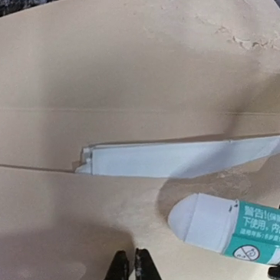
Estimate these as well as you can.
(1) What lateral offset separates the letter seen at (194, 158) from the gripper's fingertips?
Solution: Right: 2.6 cm.
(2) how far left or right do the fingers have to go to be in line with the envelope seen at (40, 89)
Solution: Left: 3.2 cm.
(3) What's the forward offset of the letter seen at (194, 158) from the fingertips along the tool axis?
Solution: 3.1 cm.
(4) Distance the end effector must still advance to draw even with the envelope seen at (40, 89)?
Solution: 2.2 cm.
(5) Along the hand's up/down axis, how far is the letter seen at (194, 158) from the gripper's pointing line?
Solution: Up: 2.8 cm.
